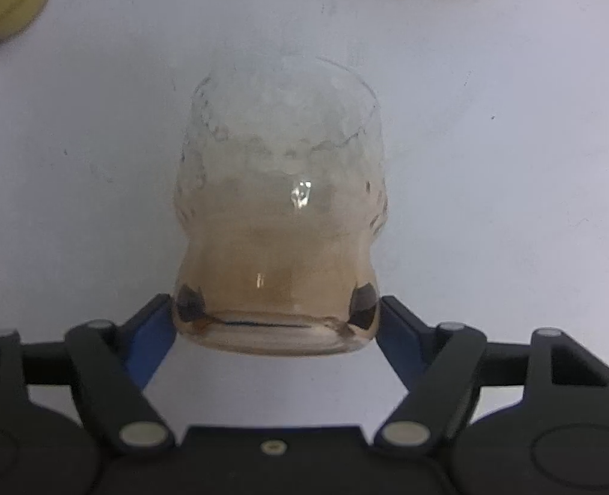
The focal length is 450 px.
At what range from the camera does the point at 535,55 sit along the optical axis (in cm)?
23.0

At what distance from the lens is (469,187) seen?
0.210m

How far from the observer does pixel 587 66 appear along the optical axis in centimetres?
22.8

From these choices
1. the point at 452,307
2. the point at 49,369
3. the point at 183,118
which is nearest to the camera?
the point at 49,369

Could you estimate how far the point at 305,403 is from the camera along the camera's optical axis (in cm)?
18.7

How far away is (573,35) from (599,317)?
183mm

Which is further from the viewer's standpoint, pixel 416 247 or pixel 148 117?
pixel 148 117

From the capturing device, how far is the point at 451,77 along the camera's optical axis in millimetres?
227

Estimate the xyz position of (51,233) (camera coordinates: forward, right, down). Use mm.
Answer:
(213, -136, -6)

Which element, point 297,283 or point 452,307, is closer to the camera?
point 297,283

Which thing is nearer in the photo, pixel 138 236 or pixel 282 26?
pixel 138 236

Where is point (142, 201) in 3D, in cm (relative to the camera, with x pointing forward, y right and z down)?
(21.5, -8.2, -2.3)

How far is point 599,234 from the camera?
0.200 meters

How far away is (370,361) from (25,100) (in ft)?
0.854

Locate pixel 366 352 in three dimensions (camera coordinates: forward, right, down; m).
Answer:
(0.192, 0.027, 0.046)

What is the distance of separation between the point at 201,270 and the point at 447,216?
0.131m

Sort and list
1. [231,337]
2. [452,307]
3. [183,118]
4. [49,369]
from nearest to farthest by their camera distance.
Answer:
[49,369] < [231,337] < [452,307] < [183,118]

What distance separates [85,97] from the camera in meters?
0.236

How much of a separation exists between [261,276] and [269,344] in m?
0.018

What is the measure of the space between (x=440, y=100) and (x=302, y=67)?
0.255 ft

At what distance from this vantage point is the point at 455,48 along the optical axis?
23.2 centimetres

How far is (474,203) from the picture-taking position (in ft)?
0.681

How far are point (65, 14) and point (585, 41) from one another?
0.369 m
